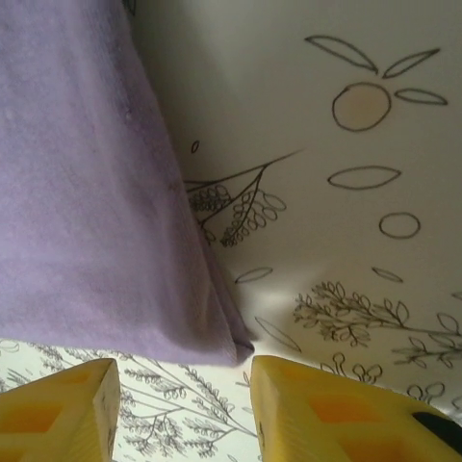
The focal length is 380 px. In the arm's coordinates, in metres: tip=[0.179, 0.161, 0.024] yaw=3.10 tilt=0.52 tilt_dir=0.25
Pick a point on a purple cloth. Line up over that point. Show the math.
Purple cloth: at (31, 218)
Spot straight below the gripper: (200, 349)
Gap right in the picture ≈ -0.053 m
Gap up in the picture ≈ 0.026 m
Picture right, in the arm's axes = (cos(yaw), sin(yaw)) = (cos(3.10), sin(3.10)) = (-0.999, 0.042)
Picture up, in the arm's axes = (-sin(yaw), cos(yaw)) = (-0.042, -0.999)
Move = gap right · picture right + gap up · picture up = -0.053 · (-0.999, 0.042) + 0.026 · (-0.042, -0.999) = (0.052, -0.028) m
Target = tip + move = (0.179, 0.161) + (0.052, -0.028) = (0.231, 0.133) m
Length of the move = √(0.052² + (-0.028)²) = 0.059 m
Lined up already (within 0.02 m)? 0.059 ≥ 0.02, so no
